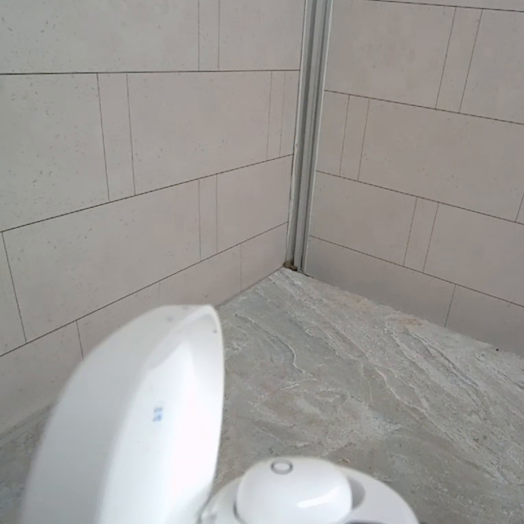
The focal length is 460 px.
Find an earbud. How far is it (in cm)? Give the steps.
Location: (295, 492)
Edge pixels: (236, 498), (351, 498)
Apparent size = 351 − 236 = 115 px
Physical size ≈ 2.1 cm
Distance = focal length × physical size / apparent size = 460 × 2.1 / 115 = 8.4 cm
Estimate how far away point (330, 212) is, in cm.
88.0
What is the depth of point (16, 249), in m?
0.465
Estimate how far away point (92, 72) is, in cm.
47.6
